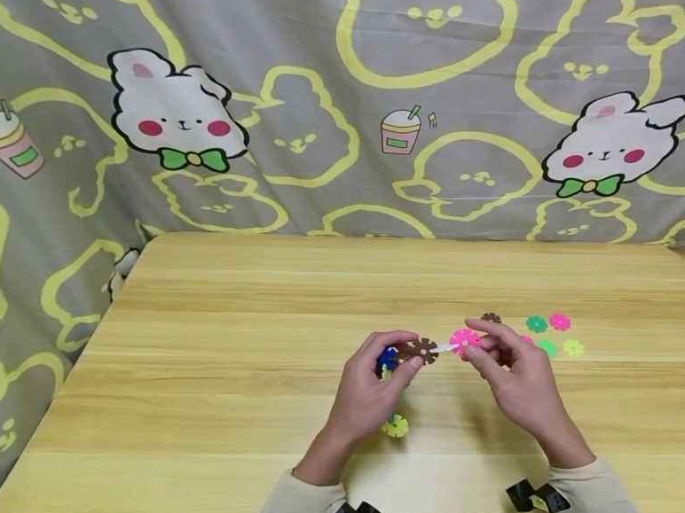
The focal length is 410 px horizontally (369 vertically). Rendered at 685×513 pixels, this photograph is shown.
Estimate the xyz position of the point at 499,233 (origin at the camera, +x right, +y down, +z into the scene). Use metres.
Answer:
(0.281, -0.047, 0.706)

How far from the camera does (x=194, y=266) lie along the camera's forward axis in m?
0.749

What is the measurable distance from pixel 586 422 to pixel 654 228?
0.412 metres

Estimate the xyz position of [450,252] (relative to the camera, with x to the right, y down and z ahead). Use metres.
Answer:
(0.194, -0.008, 0.719)

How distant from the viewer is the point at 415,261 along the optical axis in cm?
71.1

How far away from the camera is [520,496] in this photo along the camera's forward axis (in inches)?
15.05

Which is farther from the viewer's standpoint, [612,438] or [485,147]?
[485,147]

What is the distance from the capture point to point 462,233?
71.3 centimetres

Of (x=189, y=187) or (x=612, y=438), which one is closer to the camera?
(x=612, y=438)

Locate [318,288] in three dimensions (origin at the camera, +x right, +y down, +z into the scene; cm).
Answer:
(-3.6, 5.7, 68.8)

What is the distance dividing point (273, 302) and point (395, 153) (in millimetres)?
318

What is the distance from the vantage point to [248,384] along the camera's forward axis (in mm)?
595

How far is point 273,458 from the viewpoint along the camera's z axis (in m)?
0.528

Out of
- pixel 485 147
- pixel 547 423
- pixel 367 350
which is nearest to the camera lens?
pixel 547 423

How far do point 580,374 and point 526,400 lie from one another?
245 mm

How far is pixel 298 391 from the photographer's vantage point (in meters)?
0.577

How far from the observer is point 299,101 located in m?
0.565

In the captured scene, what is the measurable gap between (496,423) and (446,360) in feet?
0.377

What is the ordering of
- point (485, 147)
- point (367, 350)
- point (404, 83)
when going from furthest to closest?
point (485, 147) > point (404, 83) > point (367, 350)

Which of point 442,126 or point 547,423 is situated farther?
point 442,126

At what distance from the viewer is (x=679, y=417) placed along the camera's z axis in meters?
0.475

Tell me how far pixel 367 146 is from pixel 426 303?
0.280 metres

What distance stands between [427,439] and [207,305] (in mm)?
400
